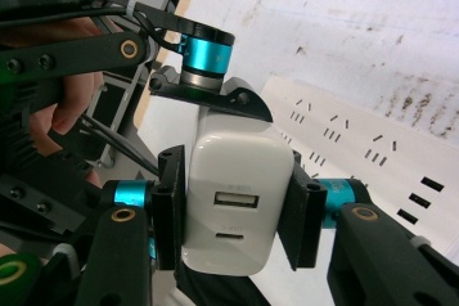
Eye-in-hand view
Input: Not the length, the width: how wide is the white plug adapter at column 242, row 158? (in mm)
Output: 30 millimetres
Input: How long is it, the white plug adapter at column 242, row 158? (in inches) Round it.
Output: 2 inches
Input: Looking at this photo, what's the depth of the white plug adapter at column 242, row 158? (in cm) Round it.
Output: 8 centimetres
